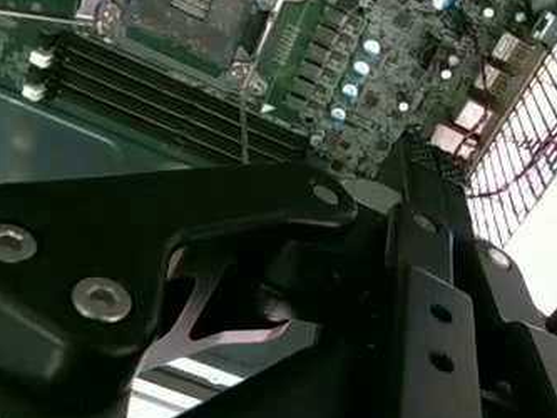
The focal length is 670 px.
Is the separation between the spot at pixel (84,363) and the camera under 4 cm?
no
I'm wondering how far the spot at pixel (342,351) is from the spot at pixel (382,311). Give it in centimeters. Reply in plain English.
The distance separating the spot at pixel (382,311) and the spot at pixel (342,351) is roughly 1.0 cm.
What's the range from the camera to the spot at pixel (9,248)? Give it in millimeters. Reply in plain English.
Relative to the camera, the spot at pixel (9,248) sits at a depth of 78 mm.
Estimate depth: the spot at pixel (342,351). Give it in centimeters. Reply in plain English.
The spot at pixel (342,351) is at a depth of 8.7 cm.
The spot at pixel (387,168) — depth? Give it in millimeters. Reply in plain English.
The distance between the lens and the spot at pixel (387,168) is 153 mm.
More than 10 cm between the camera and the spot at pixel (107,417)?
no
